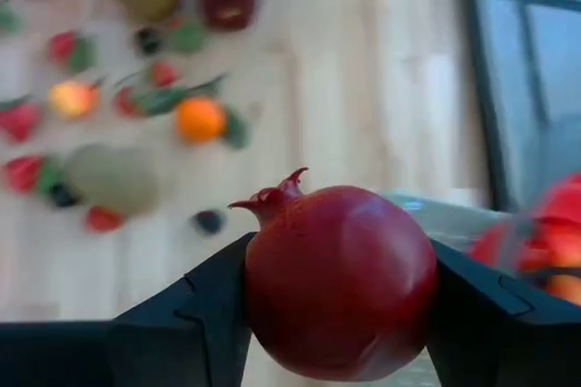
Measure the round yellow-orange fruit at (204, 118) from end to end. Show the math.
Real size ≈ 4.4 cm
Endpoints: (176, 121), (225, 117)
Size in pixels = √((225 − 176)² + (121 − 117)²) = 49 px
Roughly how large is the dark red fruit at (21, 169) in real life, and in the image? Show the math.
Real size ≈ 2.9 cm
Endpoints: (21, 157), (21, 192)
Size in pixels = 192 − 157 = 35 px
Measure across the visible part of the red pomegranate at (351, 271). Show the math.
Real size ≈ 4.5 cm
Endpoints: (245, 288), (435, 259)
Size in pixels = √((435 − 245)² + (288 − 259)²) = 192 px
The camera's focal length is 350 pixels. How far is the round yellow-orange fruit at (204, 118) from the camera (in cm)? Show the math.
Depth = focal length × real size / size in pixels = 350 × 4.4 / 49 = 31.4 cm
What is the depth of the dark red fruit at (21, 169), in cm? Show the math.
Depth = focal length × real size / size in pixels = 350 × 2.9 / 35 = 29.0 cm
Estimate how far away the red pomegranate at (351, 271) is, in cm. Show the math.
Depth = focal length × real size / size in pixels = 350 × 4.5 / 192 = 8.2 cm
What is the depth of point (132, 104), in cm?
33.0
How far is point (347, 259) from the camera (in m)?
0.075
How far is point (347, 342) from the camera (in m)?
0.074
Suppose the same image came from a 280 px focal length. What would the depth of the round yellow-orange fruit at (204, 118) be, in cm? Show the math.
Depth = focal length × real size / size in pixels = 280 × 4.4 / 49 = 25.1 cm
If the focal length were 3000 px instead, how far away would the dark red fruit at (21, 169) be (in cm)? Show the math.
Depth = focal length × real size / size in pixels = 3000 × 2.9 / 35 = 248.6 cm
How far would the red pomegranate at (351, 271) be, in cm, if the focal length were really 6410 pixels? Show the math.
Depth = focal length × real size / size in pixels = 6410 × 4.5 / 192 = 150.2 cm
